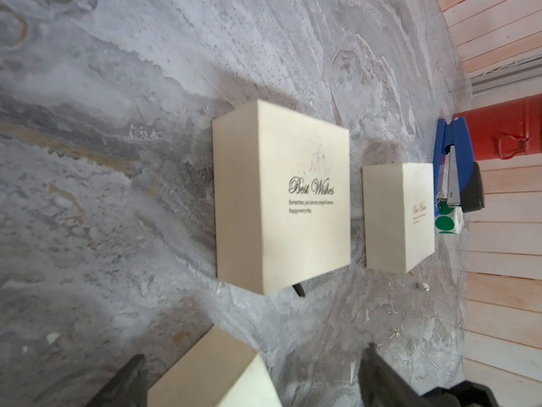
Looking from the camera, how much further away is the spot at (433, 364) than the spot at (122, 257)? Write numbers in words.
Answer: Thirty-two centimetres
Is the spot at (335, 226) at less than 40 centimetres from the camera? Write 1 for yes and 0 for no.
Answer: 1
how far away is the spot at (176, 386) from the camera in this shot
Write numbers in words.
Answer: Eleven centimetres
